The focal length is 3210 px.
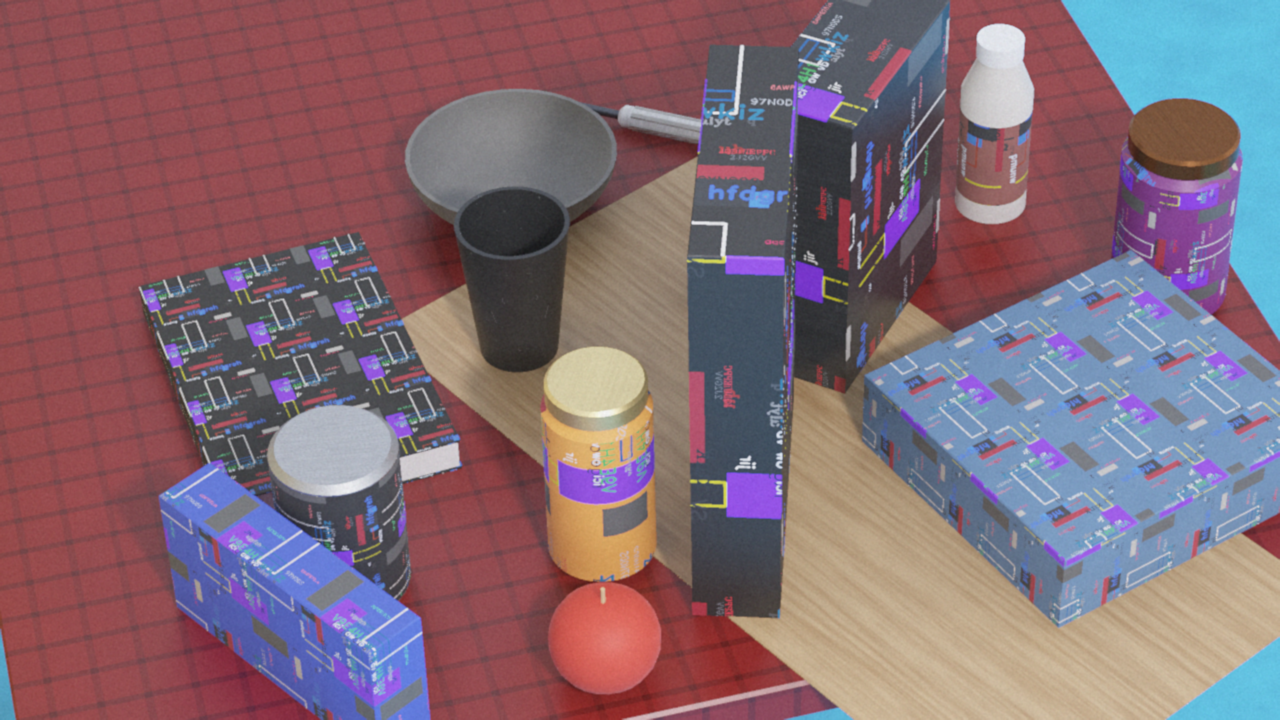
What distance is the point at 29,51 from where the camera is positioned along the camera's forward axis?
228.6 centimetres

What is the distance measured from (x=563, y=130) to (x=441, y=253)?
13.1 centimetres

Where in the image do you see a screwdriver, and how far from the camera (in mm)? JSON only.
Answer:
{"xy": [654, 122], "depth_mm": 2187}

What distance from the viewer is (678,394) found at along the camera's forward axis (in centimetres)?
199.9

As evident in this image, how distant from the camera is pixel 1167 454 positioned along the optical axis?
186.8cm

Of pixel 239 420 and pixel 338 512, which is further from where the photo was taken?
pixel 239 420

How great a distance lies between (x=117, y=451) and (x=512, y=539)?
10.17 inches

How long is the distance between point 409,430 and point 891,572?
1.003ft

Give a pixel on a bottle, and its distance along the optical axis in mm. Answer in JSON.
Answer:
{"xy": [994, 129], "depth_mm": 2067}

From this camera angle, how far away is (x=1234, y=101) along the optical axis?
343.1 cm

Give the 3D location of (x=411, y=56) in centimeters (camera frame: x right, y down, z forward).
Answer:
(-16.2, -21.5, 227.2)

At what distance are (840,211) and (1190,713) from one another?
1.028 metres

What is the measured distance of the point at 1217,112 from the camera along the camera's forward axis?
6.517ft

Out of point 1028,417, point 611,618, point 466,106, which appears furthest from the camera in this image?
point 466,106

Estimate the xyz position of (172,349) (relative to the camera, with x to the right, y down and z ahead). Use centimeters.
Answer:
(-29.2, -0.7, 200.8)

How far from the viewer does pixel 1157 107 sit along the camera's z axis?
1991mm

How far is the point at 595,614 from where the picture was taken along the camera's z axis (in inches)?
70.11

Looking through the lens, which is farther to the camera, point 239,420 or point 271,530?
point 239,420

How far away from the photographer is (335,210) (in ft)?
7.034
